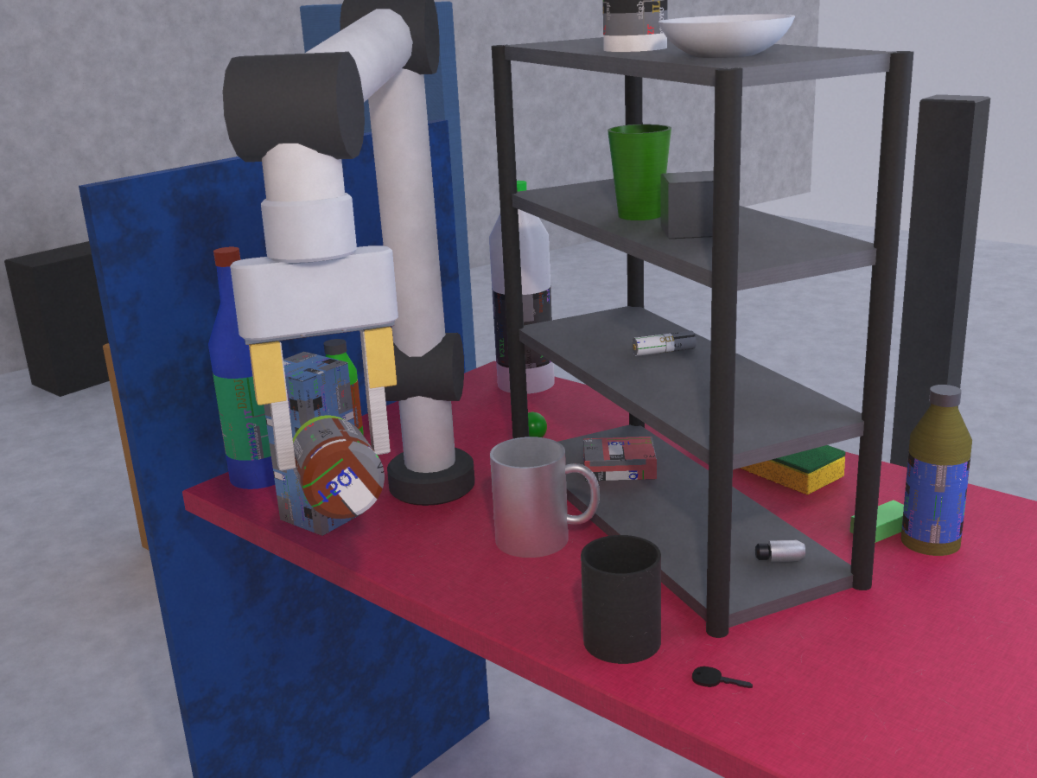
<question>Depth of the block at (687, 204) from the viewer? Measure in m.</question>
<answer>1.04 metres.</answer>
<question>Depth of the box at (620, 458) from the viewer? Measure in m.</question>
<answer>1.32 metres.</answer>
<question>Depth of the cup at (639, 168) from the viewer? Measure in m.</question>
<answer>1.11 metres.</answer>
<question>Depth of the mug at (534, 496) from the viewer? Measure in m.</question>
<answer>1.17 metres.</answer>
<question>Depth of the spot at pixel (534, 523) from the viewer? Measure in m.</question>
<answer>1.18 metres.</answer>
